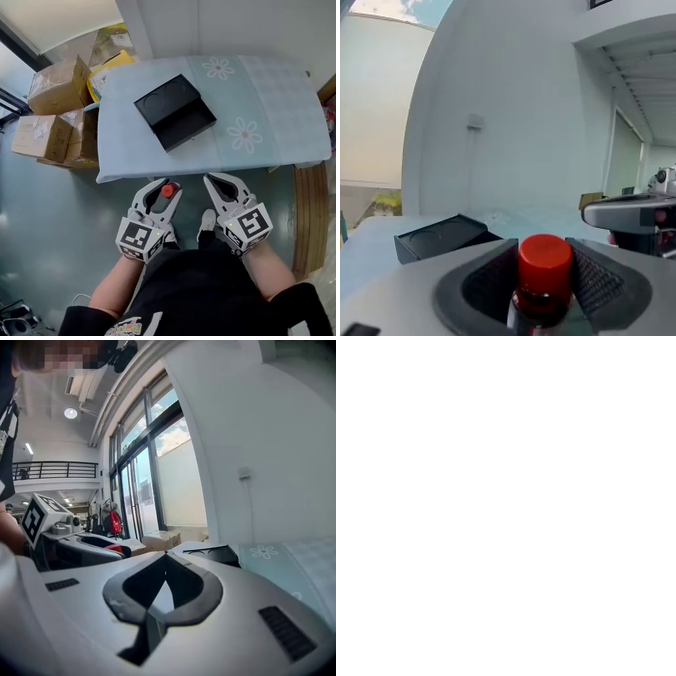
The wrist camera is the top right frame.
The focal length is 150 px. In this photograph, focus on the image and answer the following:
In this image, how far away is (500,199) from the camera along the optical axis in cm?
103.7

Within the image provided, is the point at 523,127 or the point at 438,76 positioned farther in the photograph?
the point at 523,127

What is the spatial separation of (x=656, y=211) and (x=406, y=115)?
0.97m

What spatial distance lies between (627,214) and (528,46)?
133.2cm

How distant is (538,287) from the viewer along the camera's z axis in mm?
77

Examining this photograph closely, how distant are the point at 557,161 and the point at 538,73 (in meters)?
0.80

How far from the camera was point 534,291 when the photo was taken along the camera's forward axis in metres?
0.08

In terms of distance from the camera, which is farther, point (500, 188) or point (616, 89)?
point (616, 89)

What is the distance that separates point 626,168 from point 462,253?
4103 millimetres

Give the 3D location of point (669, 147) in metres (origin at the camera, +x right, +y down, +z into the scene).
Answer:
(5.121, -0.713, 2.909)

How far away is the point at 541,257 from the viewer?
0.274ft

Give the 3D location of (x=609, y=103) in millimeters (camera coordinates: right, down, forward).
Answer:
(1497, -998, 1750)

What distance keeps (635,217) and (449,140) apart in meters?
0.88

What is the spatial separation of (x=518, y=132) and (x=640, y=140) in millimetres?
4889

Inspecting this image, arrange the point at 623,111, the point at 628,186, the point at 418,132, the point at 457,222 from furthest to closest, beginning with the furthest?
the point at 628,186, the point at 623,111, the point at 418,132, the point at 457,222

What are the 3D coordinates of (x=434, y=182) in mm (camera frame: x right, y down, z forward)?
(-418, 77, 806)

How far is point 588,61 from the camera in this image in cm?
137.3

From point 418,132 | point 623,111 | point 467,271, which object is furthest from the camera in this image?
point 623,111

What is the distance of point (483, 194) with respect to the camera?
968 mm

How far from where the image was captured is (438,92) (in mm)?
748

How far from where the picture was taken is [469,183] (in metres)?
0.91

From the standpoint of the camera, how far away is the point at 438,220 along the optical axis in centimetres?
63.8

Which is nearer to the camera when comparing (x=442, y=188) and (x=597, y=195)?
(x=442, y=188)
